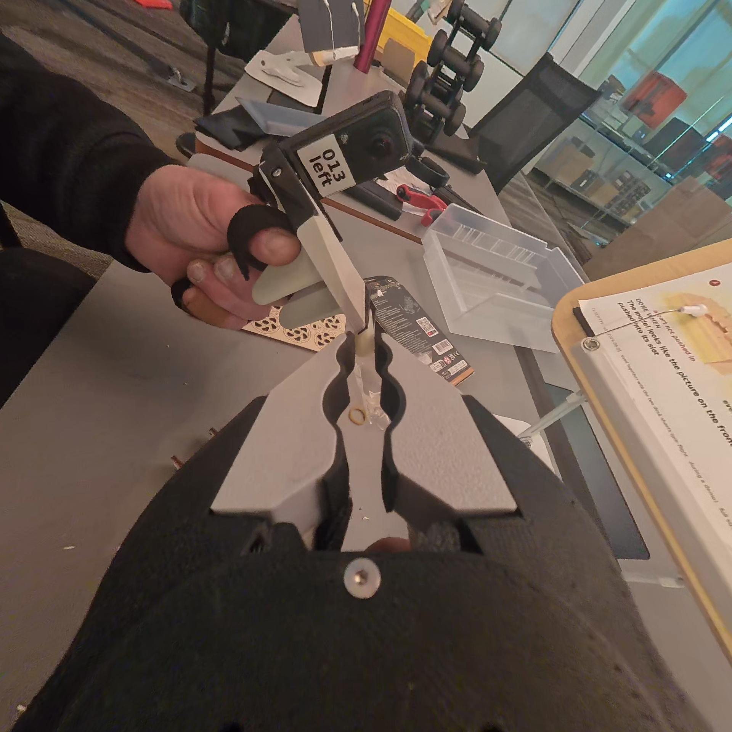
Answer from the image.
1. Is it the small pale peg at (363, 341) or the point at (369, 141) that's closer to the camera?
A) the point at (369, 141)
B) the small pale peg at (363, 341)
B
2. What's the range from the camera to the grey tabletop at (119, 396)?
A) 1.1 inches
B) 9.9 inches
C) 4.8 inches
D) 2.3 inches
B
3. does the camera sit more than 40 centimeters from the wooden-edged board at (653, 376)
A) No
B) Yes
A
